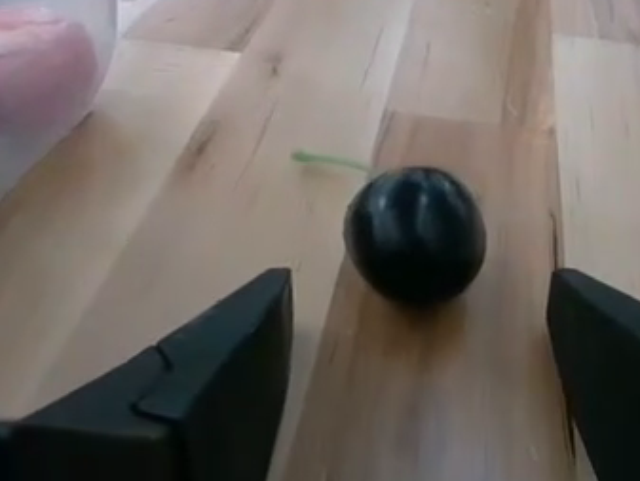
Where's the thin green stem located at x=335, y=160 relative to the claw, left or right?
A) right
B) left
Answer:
B)
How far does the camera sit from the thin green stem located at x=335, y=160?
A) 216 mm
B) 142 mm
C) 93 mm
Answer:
B)
